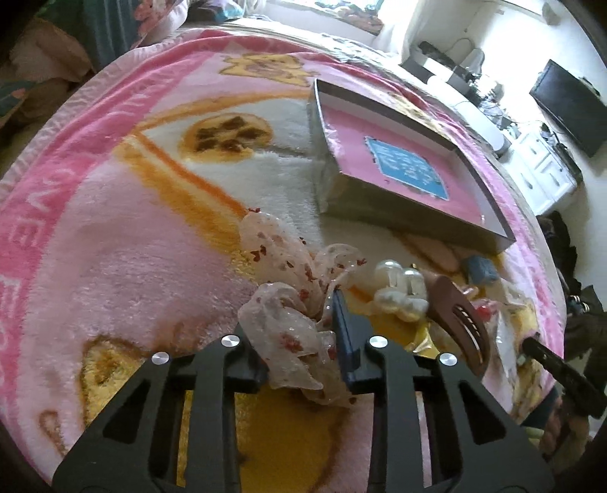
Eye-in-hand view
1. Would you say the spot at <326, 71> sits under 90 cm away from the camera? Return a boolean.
True
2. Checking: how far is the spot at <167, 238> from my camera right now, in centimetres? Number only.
12.8
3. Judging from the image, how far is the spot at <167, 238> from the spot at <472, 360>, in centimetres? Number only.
22.2
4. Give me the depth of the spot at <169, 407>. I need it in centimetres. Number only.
4.8
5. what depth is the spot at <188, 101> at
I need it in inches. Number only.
9.0
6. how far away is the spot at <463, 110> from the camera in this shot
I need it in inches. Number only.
54.7
